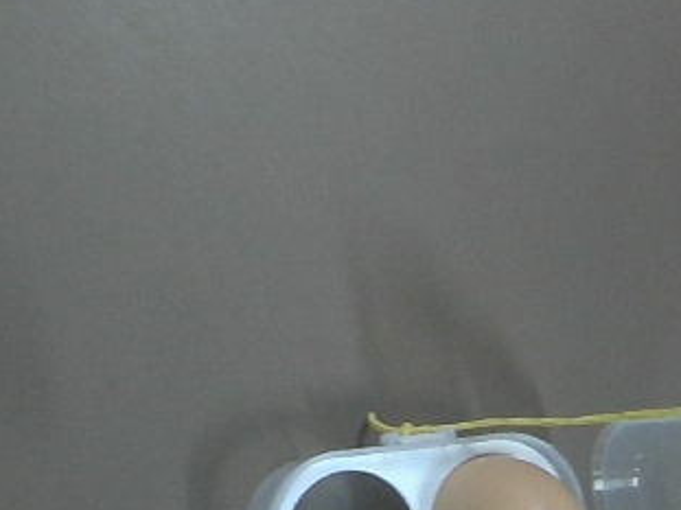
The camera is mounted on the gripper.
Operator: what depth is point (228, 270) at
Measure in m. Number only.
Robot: 0.332
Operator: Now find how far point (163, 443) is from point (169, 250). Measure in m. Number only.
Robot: 0.060
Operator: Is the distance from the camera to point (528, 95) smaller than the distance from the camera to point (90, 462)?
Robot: no
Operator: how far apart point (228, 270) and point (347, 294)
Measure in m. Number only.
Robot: 0.042
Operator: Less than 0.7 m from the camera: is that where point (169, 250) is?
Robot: yes
